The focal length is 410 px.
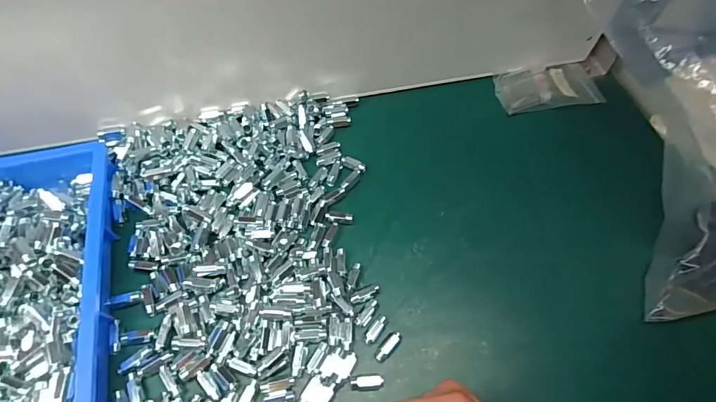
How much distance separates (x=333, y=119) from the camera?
471mm

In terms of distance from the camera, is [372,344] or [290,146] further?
[290,146]

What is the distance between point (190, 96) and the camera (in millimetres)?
443

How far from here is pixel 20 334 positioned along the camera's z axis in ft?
1.074

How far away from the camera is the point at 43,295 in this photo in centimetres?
34.0

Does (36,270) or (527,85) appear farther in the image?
(527,85)

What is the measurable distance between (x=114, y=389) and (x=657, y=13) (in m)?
0.697

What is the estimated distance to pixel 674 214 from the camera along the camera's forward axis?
15.63 inches

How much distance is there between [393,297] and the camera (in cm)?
37.9

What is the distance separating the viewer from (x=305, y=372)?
1.116 feet

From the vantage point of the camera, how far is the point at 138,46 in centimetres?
40.0

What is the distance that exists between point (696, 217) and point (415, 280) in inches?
10.11

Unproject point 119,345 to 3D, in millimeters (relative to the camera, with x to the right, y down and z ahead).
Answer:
(-202, 123, 346)

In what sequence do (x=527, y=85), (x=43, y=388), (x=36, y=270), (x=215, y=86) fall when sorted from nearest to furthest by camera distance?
(x=43, y=388), (x=36, y=270), (x=215, y=86), (x=527, y=85)

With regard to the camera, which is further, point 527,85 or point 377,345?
point 527,85

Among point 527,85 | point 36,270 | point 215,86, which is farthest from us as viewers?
point 527,85

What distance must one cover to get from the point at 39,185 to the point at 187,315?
8.53 inches

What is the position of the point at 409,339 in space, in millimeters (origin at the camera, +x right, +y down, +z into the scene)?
(46, 123, 363)

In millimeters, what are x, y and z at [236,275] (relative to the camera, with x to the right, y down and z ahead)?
(-112, 69, 376)

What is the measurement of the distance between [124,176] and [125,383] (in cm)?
19.9

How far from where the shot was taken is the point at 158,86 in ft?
1.419

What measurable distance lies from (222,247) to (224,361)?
0.104m

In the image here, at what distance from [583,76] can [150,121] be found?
0.529m
